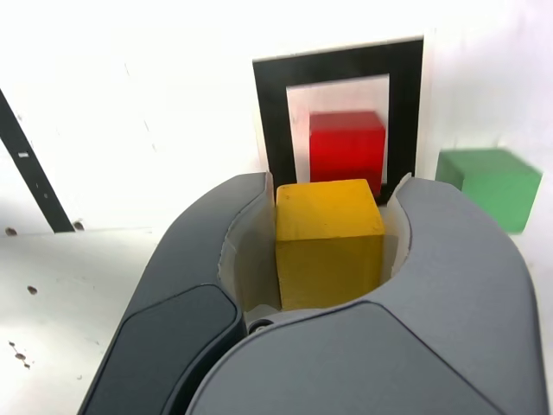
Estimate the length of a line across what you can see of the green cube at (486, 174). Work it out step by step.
True size ≈ 5.5 cm
Endpoints: (453, 149), (531, 207)
Size in pixels = √((531 − 453)² + (207 − 149)²) = 97 px
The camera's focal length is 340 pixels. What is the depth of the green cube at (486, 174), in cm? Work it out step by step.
Depth = focal length × true size ÷ size in pixels = 340 × 5.5 ÷ 97 = 19.3 cm
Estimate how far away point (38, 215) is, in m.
0.27
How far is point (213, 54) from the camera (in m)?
0.20
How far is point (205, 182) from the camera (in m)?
0.24
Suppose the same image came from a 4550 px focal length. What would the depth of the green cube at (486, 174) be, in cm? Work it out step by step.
Depth = focal length × true size ÷ size in pixels = 4550 × 5.5 ÷ 97 = 258.0 cm
